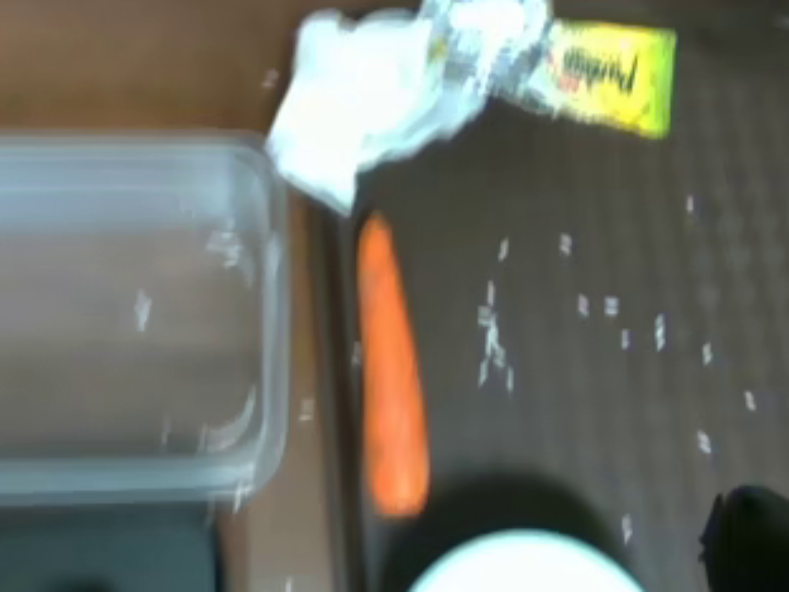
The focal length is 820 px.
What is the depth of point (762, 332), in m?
0.40
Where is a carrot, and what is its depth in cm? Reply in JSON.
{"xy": [393, 390], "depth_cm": 37.0}
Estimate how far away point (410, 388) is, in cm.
37.3
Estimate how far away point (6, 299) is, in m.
0.40
